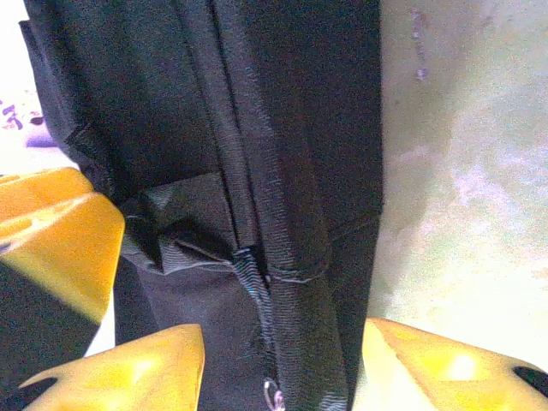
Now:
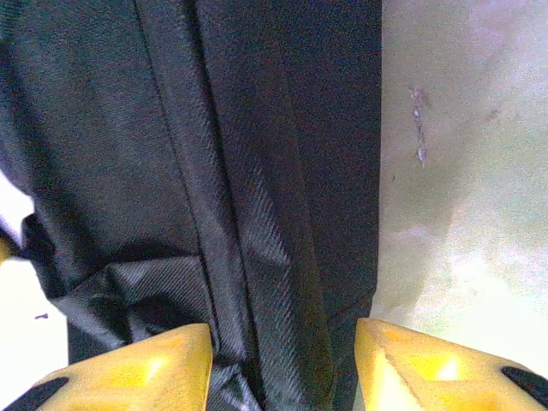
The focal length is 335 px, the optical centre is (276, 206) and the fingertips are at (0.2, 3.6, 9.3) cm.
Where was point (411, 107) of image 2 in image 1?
[411, 29]
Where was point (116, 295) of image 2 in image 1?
[147, 218]
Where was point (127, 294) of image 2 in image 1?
[155, 216]
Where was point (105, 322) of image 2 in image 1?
[138, 242]
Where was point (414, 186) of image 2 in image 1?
[416, 106]
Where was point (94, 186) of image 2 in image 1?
[126, 119]
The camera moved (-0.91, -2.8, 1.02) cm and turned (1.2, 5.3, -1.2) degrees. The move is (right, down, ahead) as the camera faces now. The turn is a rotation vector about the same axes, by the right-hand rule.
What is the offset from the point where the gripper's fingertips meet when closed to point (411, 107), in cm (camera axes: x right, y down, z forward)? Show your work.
Same point in image 1: (411, 29)
Lens distortion: small
With the camera's turn undone = (411, 29) rotated by (-1.2, -5.3, 1.2) degrees = (378, 46)
Disparity in y = 46 − 107 = -61 px
Pixels from centre = 46 − 206 = -160 px
Depth = (focal length × move down − pixels from centre × move ahead) / disparity = (335 × (-2.8) − (-160) × 1.02) / (-61) = (-938 − (-163.2)) / (-61) = -774.8 / (-61) = 12.7 cm
Right of the camera = (x − centre x) × depth / focal length = (411 − 276) × 12.7 / 335 = 5.1 cm
Down from the camera = (y − centre y) × depth / focal length = (107 − 206) × 12.7 / 335 = -3.8 cm
From the fingertips = (right, down, depth) − fingertips = (5.1, -3.8, 12.7) − (0.2, 3.6, 9.3) = (4.9, -7.4, 3.4) cm
Between the fingers? no
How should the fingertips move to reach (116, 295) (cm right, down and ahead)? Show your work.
Same point in image 1: (147, 218)
Lens distortion: small
With the camera's turn undone = (147, 218) rotated by (-1.2, -5.3, 1.2) degrees = (110, 223)
Disparity in y = 223 − 295 = -72 px
Pixels from centre = 223 − 206 = 17 px
Depth = (focal length × move down − pixels from centre × move ahead) / disparity = (335 × (-2.8) − 17 × 1.02) / (-72) = (-938 − 17.34) / (-72) = -955.34 / (-72) = 13.3 cm
Right of the camera = (x − centre x) × depth / focal length = (116 − 276) × 13.3 / 335 = -6.4 cm
Down from the camera = (y − centre y) × depth / focal length = (295 − 206) × 13.3 / 335 = 3.5 cm
From the fingertips = (right, down, depth) − fingertips = (-6.4, 3.5, 13.3) − (0.2, 3.6, 9.3) = (-6.6, -0.1, 4.0) cm
Between the fingers? no
